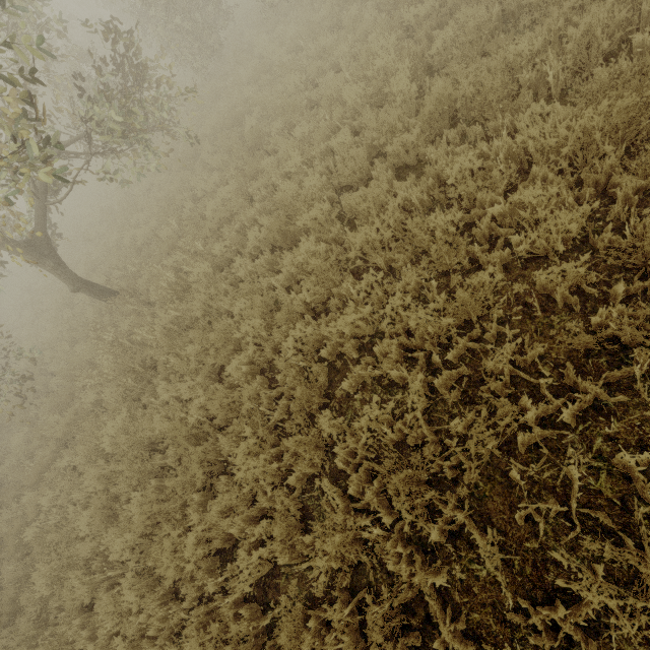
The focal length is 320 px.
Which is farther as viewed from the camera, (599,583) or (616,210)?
(616,210)

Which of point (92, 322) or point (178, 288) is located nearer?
point (178, 288)

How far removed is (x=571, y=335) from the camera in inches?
127

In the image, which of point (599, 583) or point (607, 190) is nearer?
point (599, 583)

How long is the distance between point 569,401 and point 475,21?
5769mm

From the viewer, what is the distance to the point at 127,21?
21.1m

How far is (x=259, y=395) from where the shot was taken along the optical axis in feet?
16.8

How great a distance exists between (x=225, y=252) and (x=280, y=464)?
16.1ft

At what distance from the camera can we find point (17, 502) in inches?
310

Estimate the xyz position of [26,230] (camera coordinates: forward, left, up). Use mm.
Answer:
(9102, 8348, 2659)

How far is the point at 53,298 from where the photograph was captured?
499 inches

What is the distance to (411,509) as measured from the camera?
3428 mm

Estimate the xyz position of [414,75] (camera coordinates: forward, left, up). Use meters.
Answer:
(5.96, -1.65, 4.57)

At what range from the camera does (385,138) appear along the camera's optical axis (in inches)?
217

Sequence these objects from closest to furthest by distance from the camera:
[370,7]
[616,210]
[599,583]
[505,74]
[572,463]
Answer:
[599,583] < [572,463] < [616,210] < [505,74] < [370,7]

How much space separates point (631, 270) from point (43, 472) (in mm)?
11449

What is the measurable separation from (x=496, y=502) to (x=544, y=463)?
572 mm

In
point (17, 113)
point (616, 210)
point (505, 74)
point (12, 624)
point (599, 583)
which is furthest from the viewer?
point (12, 624)

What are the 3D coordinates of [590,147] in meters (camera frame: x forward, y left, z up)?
(3.55, -2.90, 1.94)

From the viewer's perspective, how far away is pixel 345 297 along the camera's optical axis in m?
5.11

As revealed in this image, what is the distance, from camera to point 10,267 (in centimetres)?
2233

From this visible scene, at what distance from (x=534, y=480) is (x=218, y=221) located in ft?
24.9

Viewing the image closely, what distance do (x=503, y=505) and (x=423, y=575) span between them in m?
0.97
